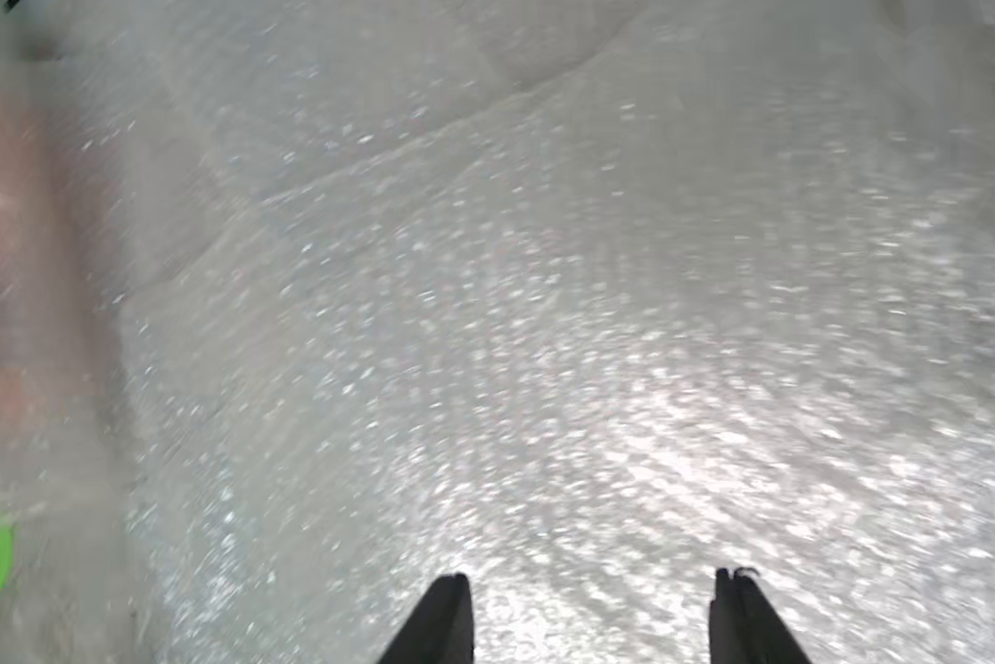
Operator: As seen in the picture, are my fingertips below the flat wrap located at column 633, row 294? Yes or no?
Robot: Yes
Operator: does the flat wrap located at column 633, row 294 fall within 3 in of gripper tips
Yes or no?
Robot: No
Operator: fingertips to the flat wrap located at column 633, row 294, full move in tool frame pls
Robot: 0.9 in right, 1.2 in down and 6.1 in forward
